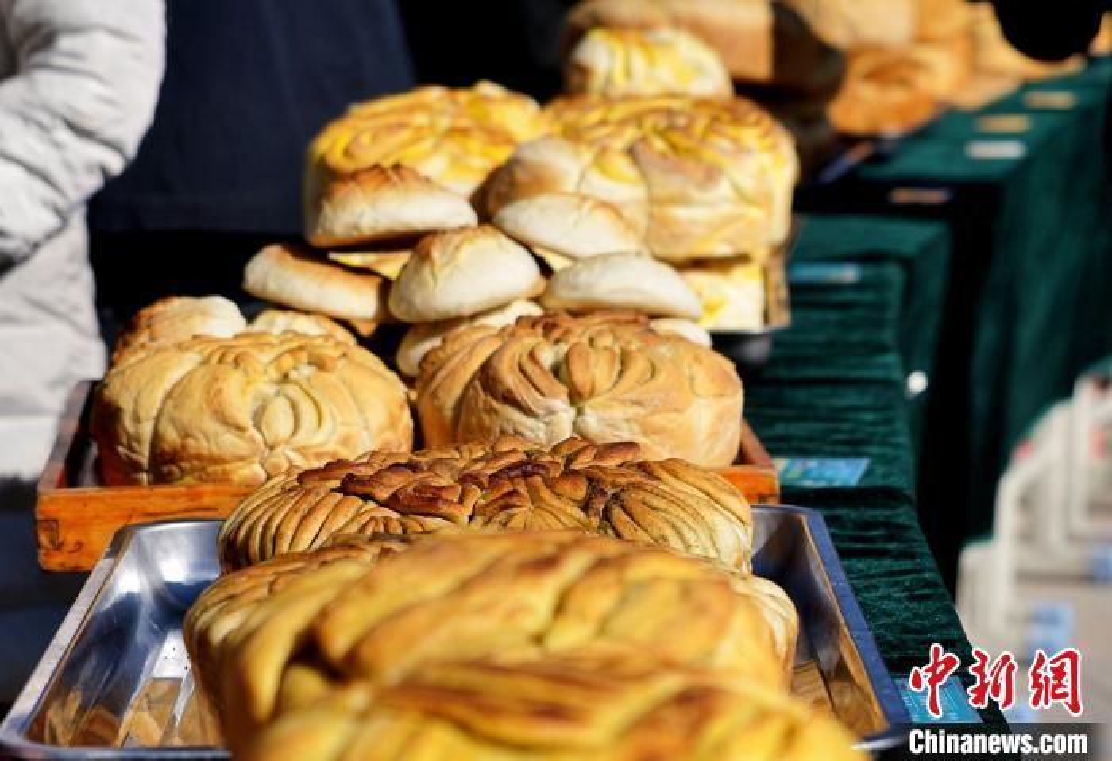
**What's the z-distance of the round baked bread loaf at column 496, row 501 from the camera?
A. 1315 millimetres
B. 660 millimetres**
A. 1315 millimetres

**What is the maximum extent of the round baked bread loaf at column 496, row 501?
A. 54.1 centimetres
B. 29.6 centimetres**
B. 29.6 centimetres

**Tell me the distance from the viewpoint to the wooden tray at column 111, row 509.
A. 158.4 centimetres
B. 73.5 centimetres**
A. 158.4 centimetres

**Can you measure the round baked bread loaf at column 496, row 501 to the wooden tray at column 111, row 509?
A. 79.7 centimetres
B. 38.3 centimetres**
B. 38.3 centimetres

